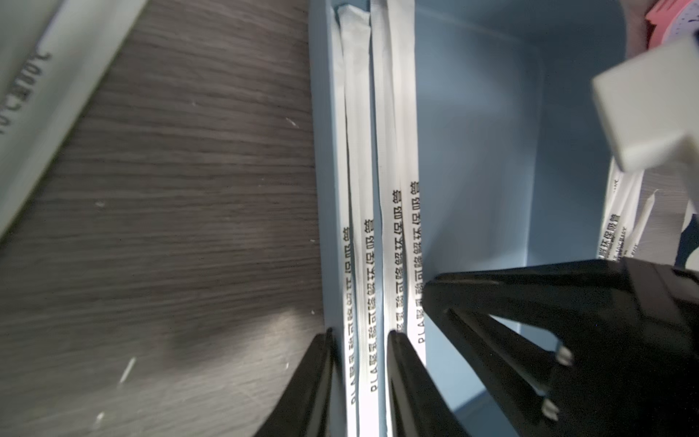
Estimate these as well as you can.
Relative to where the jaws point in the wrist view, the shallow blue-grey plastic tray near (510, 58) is 9.9 cm up.
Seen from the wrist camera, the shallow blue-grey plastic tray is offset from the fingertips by 9.4 cm to the right.
